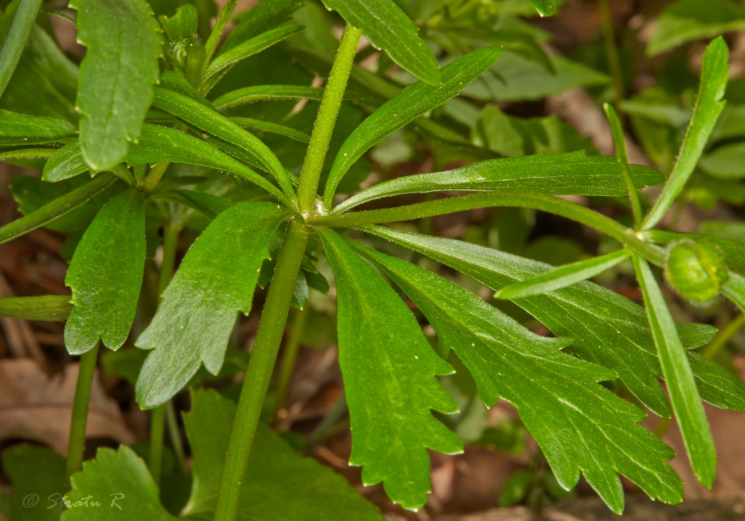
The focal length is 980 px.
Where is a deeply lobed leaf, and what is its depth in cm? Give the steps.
Position in the image: (387, 380)
Edges: (333, 233), (421, 505)
Span in pixels = √((421 - 333)² + (505 - 233)²) = 286 px
Actual span ≈ 2.9 cm
Distance from the camera = focal length × actual span / span in pixels = 980 × 2.9 / 286 = 9.9 cm
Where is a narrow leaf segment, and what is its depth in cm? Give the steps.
Position in the image: (543, 390)
Edges: (355, 245), (679, 502)
Span in pixels = √((679 - 355)² + (502 - 245)²) = 414 px
Actual span ≈ 4.4 cm
Distance from the camera = focal length × actual span / span in pixels = 980 × 4.4 / 414 = 10.4 cm
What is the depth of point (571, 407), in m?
0.104
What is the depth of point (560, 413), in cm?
10.4
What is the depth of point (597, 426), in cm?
10.4
